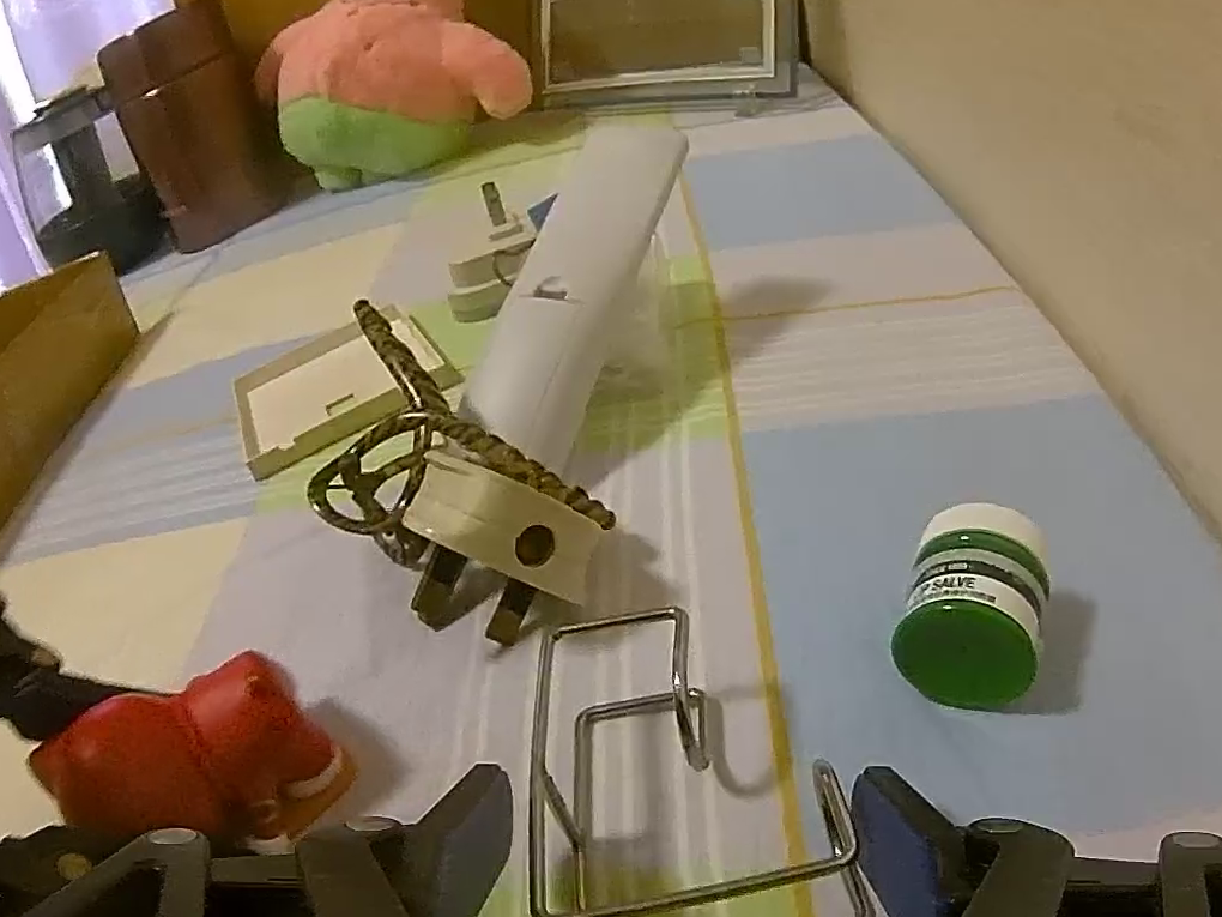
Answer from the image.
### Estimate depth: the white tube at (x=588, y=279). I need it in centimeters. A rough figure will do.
I'd estimate 27 centimeters.

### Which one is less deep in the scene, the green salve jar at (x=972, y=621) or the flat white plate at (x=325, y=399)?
The green salve jar is nearer.

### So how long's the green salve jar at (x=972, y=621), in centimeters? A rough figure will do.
I'd put the green salve jar at (x=972, y=621) at 4 centimeters.

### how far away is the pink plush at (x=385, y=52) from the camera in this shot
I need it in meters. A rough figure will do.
Its depth is about 0.50 meters.

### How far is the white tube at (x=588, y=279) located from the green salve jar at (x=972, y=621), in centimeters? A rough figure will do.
~16 centimeters

